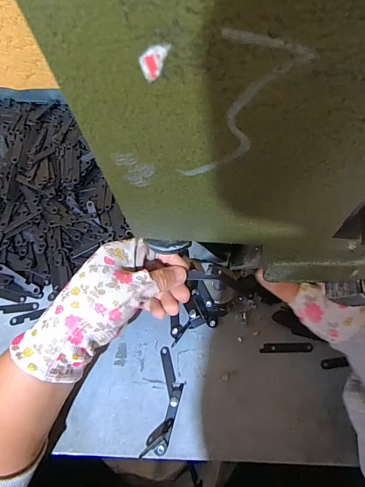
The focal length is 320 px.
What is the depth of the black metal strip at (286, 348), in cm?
33.3
